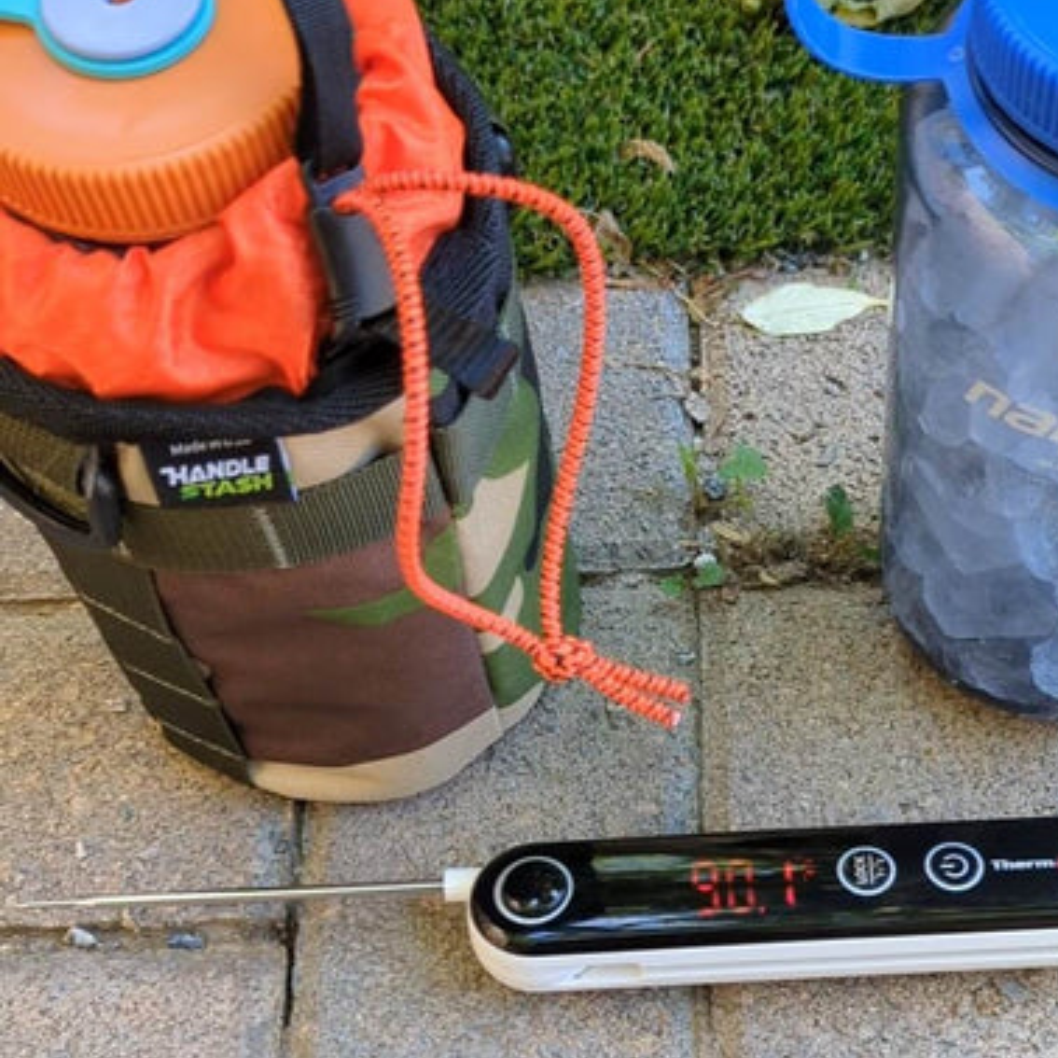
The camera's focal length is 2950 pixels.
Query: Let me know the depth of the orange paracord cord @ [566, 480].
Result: around 624mm
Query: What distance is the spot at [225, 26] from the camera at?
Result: around 591mm
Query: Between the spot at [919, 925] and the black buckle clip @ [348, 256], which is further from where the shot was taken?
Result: the spot at [919, 925]
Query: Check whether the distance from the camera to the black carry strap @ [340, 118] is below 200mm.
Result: no
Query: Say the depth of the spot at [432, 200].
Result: around 590mm
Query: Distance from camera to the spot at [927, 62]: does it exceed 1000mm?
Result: no
